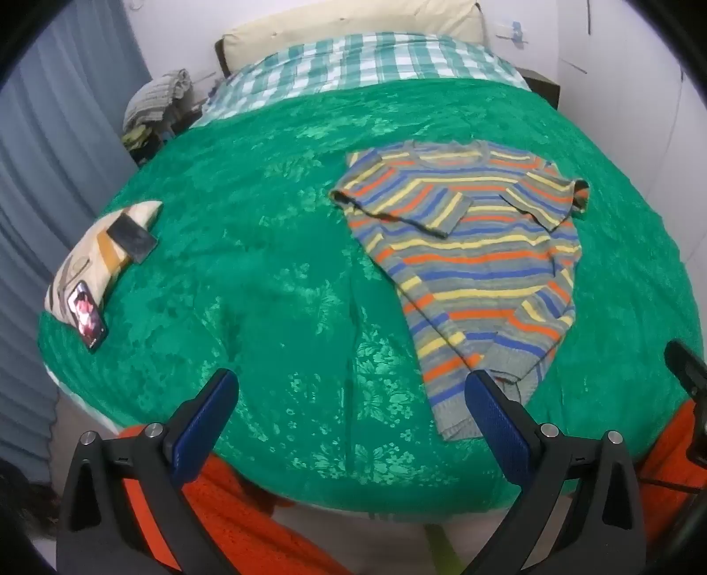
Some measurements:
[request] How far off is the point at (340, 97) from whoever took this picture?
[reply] 78.5 centimeters
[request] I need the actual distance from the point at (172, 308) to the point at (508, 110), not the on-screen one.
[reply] 93.6 centimeters
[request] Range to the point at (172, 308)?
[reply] 36.0 centimeters
